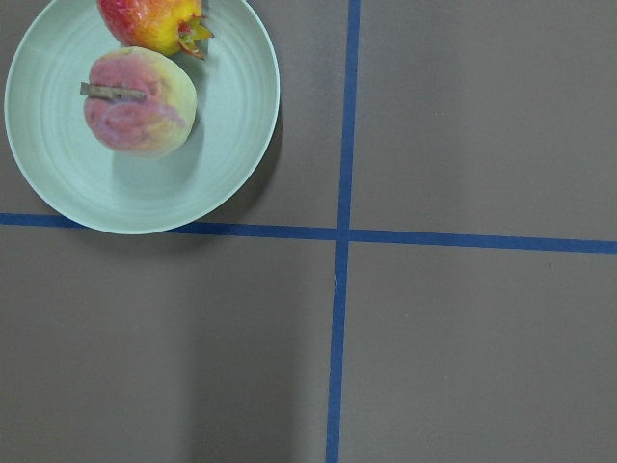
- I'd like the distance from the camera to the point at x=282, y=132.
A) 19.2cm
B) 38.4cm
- B
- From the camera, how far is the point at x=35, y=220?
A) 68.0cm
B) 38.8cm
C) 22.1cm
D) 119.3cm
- B
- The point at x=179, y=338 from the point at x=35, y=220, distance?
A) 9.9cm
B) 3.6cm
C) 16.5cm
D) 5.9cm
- C
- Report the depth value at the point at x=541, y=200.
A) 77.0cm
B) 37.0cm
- B
